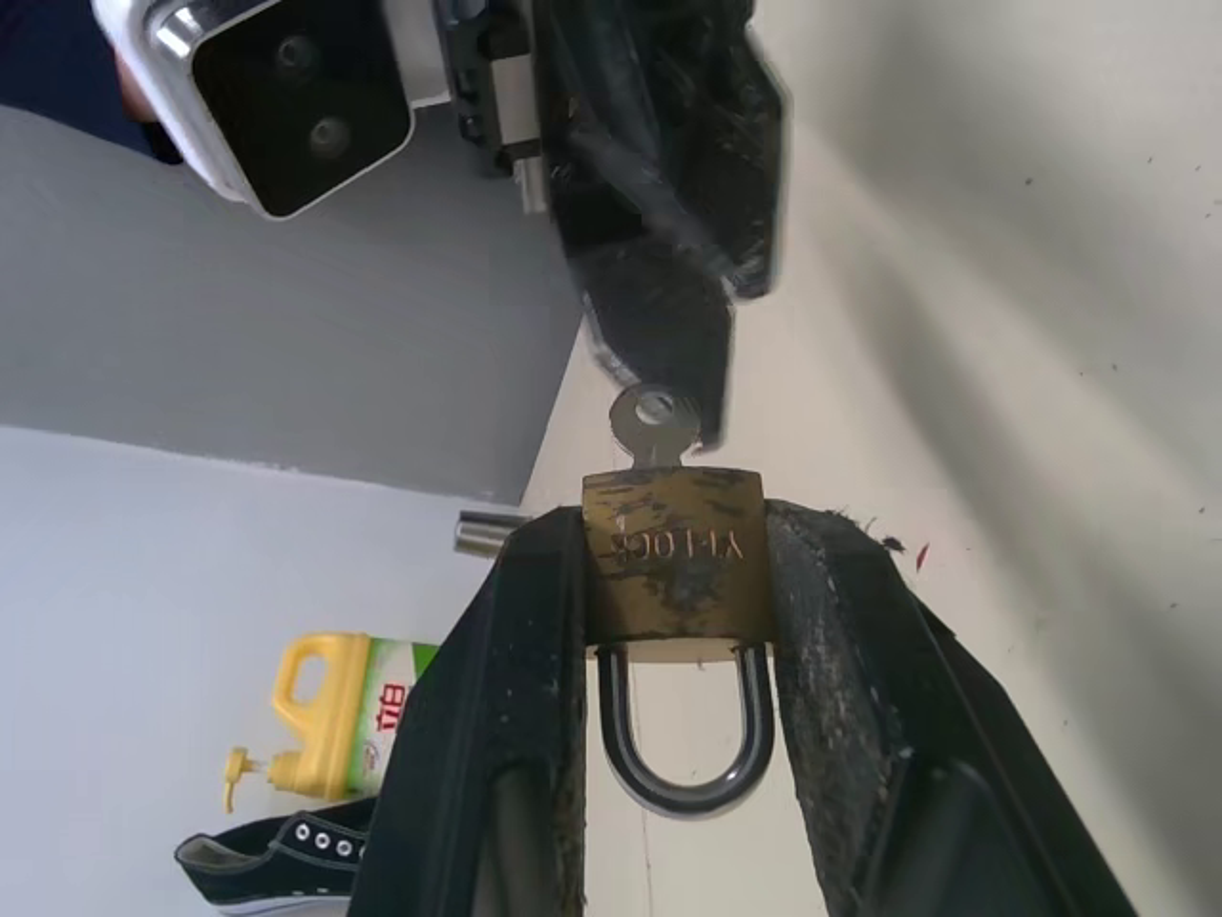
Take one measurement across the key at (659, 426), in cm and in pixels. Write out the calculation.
True span ≈ 1.3 cm
Edges: (611, 426), (699, 426)
Span in the image = 699 − 611 = 88 px
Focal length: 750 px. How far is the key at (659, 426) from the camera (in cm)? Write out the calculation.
Depth = focal length × true span ÷ span in the image = 750 × 1.3 ÷ 88 = 11.1 cm
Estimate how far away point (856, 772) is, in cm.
6.5
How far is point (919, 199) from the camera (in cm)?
20.6
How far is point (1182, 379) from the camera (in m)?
0.123
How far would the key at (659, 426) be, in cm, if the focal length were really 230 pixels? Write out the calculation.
Depth = focal length × true span ÷ span in the image = 230 × 1.3 ÷ 88 = 3.4 cm
